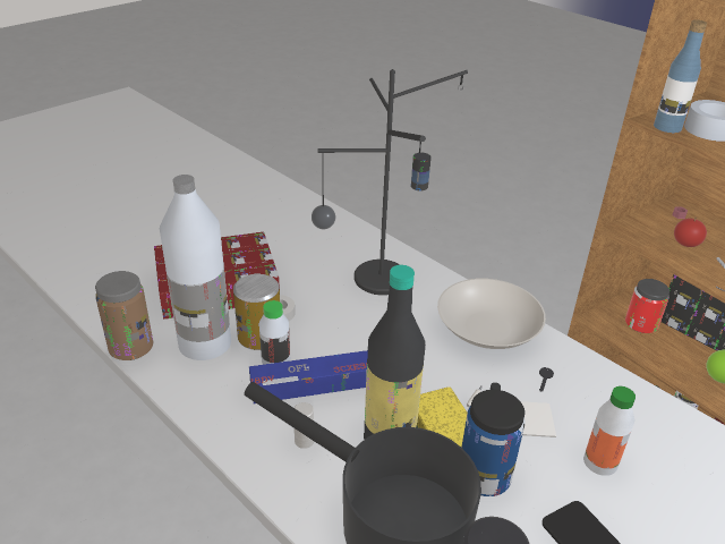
Which is nearer to us in this shot, the surface at (198, 273) or the bottle at pixel (394, 360)?
a. the bottle at pixel (394, 360) b. the surface at (198, 273)
=> a
Which is nearer to us in this shot, the box at pixel (312, 375) or the surface at (156, 312)?
a. the box at pixel (312, 375) b. the surface at (156, 312)
=> a
Which is nearer to us in this shot, the surface at (480, 239) or the jar at pixel (124, 315)?
a. the surface at (480, 239) b. the jar at pixel (124, 315)
=> b
Which is nearer to us in this shot, the surface at (428, 230) or the surface at (440, 391)?
a. the surface at (428, 230) b. the surface at (440, 391)
=> b
Which is nearer to us in this shot, the surface at (425, 317) or the surface at (181, 430)?
a. the surface at (181, 430) b. the surface at (425, 317)
=> a
What's the spatial distance between the jar at pixel (124, 315) and the surface at (440, 391)?
a. 1085 mm b. 231 mm c. 501 mm
=> c
